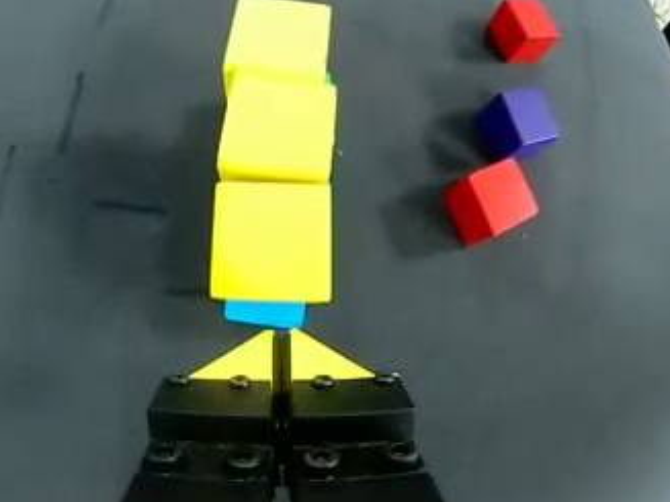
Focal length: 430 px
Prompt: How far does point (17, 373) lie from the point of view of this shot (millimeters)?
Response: About 164 mm.

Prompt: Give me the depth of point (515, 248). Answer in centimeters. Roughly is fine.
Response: 22 cm.

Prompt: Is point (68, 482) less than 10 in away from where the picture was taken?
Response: Yes.

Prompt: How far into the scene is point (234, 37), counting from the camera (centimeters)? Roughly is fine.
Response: I'd estimate 11 cm.

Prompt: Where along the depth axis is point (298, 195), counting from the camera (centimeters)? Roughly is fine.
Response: Close to 11 cm.

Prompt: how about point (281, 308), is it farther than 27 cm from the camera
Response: No.

